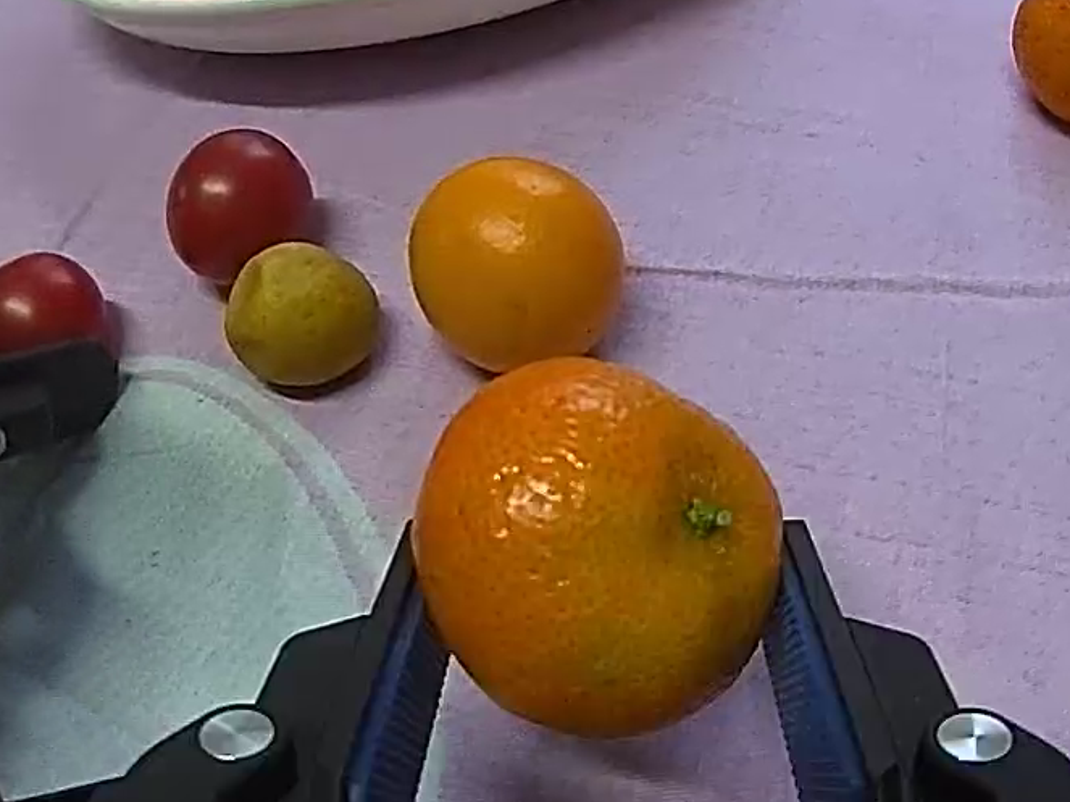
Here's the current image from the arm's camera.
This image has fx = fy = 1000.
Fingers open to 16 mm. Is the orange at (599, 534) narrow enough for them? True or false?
False.
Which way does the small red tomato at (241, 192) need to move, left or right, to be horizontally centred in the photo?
Right.
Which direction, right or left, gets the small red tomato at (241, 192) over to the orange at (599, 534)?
Right.
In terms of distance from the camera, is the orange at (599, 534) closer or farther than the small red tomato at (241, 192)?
Closer.
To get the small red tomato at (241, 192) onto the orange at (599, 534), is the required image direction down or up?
Down.
